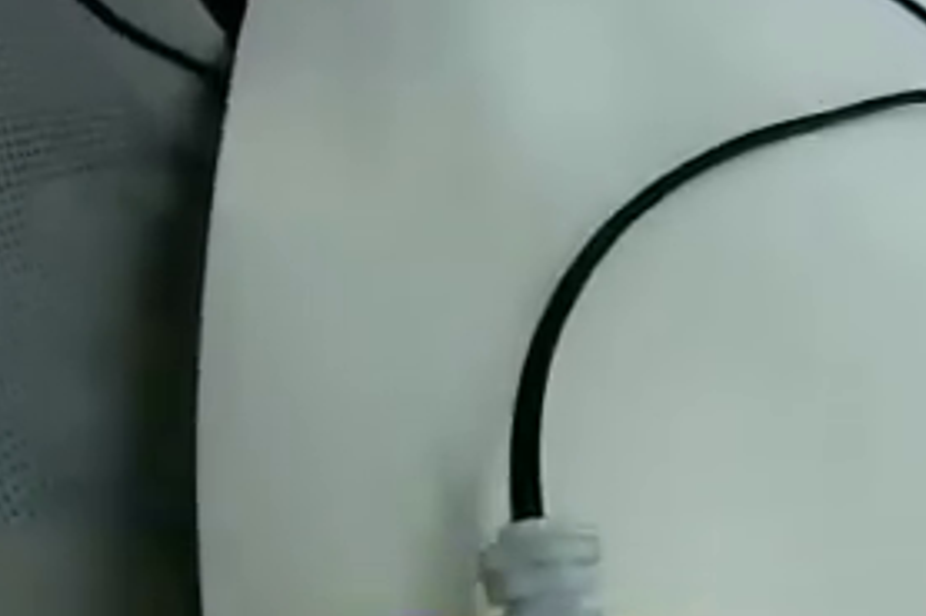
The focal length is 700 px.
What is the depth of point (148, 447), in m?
0.19
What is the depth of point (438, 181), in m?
0.23
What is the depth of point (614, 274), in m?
0.22
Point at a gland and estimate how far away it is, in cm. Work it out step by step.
Location: (551, 591)
Endpoints: (496, 613), (603, 603)
Size in the image = √((603 - 496)² + (613 - 603)²) = 107 px
Physical size ≈ 1.9 cm
Distance = focal length · physical size / size in the image = 700 · 1.9 / 107 = 12.4 cm
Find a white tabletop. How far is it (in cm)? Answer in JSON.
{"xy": [824, 454], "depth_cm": 19.1}
